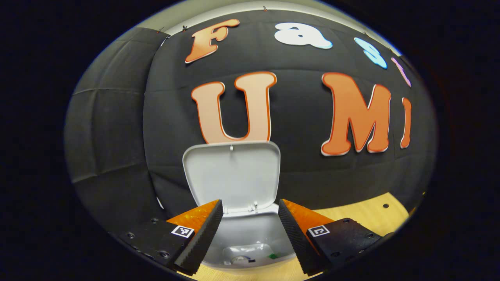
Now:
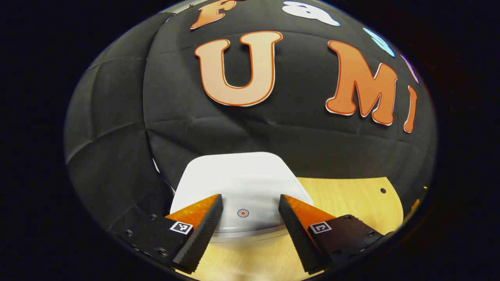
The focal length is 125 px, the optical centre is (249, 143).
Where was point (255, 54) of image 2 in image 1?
[251, 103]
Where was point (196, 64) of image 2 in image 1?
[194, 109]
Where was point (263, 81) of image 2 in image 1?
[259, 132]
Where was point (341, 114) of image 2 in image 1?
[337, 155]
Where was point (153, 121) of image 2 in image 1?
[155, 165]
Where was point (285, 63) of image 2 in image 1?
[280, 111]
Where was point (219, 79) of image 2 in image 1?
[218, 129]
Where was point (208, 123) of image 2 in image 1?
hidden
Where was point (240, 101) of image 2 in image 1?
hidden
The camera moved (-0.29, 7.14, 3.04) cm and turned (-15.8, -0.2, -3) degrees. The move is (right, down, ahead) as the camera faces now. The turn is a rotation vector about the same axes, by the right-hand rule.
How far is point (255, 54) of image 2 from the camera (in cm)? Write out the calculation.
Match in image 1: (251, 103)
Lens distortion: too large to triangulate
Depth by eye ≈ 30.1 cm
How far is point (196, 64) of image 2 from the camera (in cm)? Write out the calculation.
Match in image 1: (194, 109)
Lens distortion: too large to triangulate
Depth by eye ≈ 36.6 cm
